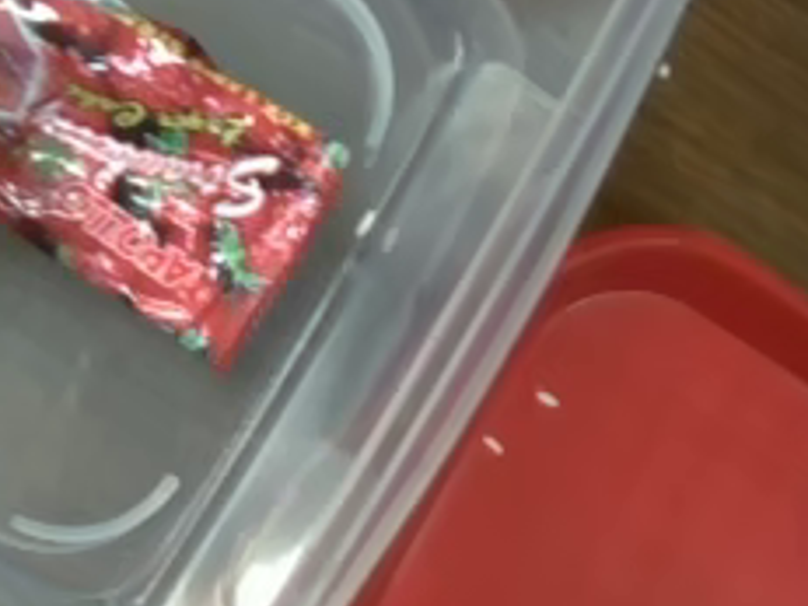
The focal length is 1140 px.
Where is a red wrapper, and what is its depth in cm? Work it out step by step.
Location: (68, 110)
Edge pixels: (45, 247), (180, 34)
Apparent size = sqrt((180 - 45)^2 + (247 - 34)^2) = 252 px
True size ≈ 5.2 cm
Depth = focal length * true size / apparent size = 1140 * 5.2 / 252 = 23.5 cm
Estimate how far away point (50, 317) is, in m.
0.255
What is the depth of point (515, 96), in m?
0.265
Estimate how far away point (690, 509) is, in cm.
29.1
